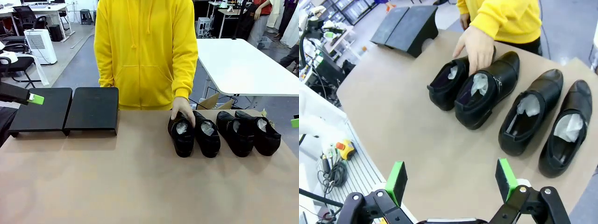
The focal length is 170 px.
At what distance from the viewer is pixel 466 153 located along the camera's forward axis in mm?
420

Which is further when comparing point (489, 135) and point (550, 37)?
point (550, 37)

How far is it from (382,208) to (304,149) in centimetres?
116.1

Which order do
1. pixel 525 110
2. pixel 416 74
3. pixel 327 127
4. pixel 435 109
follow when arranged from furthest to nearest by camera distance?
pixel 327 127 > pixel 416 74 > pixel 435 109 > pixel 525 110

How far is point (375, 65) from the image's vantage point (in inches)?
31.91

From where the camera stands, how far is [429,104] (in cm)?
54.1

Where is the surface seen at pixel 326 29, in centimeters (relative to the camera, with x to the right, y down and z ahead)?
(-52.4, -37.1, 52.6)

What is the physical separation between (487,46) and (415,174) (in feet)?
1.328

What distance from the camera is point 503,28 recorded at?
0.643 metres

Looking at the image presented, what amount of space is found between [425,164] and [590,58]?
72.47 inches

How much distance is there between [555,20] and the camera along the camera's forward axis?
160.7cm

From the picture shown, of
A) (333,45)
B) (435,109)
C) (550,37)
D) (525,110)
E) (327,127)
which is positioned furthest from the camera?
(333,45)

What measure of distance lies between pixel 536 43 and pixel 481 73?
55.4cm

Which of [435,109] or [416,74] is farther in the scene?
[416,74]

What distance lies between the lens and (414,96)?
584mm

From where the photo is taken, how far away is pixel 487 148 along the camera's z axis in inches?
15.93

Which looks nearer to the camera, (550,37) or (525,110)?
(525,110)

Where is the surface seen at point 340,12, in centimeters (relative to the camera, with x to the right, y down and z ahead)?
(-365.5, -346.5, 412.4)

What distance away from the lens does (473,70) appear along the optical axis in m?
0.436

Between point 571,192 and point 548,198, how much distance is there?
0.315 metres

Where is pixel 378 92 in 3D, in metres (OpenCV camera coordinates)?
(-0.304, -0.098, 0.686)

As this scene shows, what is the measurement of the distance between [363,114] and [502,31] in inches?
28.05

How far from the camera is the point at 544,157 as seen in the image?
274 millimetres
